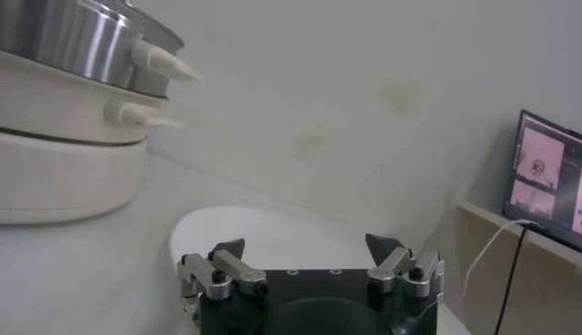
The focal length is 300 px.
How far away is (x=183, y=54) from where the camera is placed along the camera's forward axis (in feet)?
2.10

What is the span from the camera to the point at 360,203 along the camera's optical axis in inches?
28.79

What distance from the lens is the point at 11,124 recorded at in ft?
0.78

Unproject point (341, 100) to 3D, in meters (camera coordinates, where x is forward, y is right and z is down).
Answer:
(0.680, 0.109, -0.164)

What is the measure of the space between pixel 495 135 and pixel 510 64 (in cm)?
16.7

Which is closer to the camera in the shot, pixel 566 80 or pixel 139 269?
pixel 139 269

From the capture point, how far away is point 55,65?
23.6 cm

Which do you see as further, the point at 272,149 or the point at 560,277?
the point at 272,149

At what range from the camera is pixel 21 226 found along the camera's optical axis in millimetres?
280

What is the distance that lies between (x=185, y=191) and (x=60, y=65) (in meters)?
0.31

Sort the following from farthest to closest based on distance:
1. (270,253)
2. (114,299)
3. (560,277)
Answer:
(560,277)
(270,253)
(114,299)

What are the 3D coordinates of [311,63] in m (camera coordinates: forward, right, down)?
(0.658, 0.040, -0.241)

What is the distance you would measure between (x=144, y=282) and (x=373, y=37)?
638mm

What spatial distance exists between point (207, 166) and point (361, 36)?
17.55 inches

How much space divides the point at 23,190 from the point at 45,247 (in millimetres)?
53

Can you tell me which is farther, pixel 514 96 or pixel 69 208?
pixel 514 96

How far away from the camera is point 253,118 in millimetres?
670

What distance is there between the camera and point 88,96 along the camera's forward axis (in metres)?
0.26

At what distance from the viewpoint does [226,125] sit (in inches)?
26.30

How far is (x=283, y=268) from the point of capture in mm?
382

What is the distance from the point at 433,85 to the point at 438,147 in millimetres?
147

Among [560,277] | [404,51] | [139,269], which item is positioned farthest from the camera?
[404,51]

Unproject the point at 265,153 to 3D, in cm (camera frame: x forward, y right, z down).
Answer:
(68.6, -6.2, -4.5)
